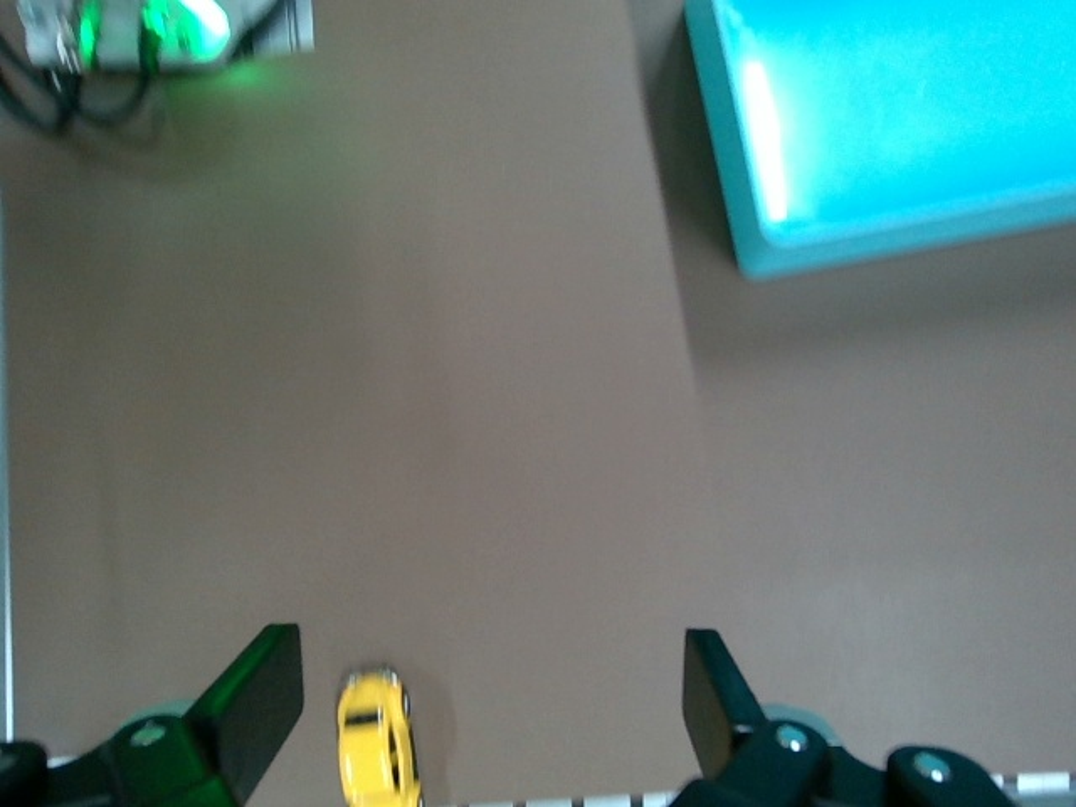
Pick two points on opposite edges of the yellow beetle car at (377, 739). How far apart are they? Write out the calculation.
Actual size: about 4.7 cm
Edges: (339, 745), (411, 734)
Size in the image = sqrt((411 - 339)^2 + (745 - 734)^2) = 73 px
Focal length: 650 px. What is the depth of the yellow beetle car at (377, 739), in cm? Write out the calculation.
Depth = focal length * actual size / size in the image = 650 * 4.7 / 73 = 41.8 cm
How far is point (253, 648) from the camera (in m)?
0.135
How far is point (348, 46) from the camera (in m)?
0.509
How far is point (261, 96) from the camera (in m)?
0.514
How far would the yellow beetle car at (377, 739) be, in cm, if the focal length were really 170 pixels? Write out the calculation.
Depth = focal length * actual size / size in the image = 170 * 4.7 / 73 = 10.9 cm
